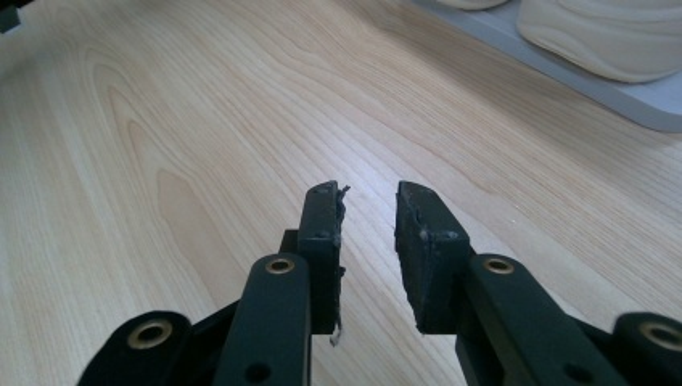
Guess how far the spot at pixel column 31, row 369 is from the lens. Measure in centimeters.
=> 17
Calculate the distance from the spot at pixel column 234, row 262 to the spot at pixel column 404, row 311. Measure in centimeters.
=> 9
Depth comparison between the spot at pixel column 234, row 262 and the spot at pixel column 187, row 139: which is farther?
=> spot at pixel column 187, row 139
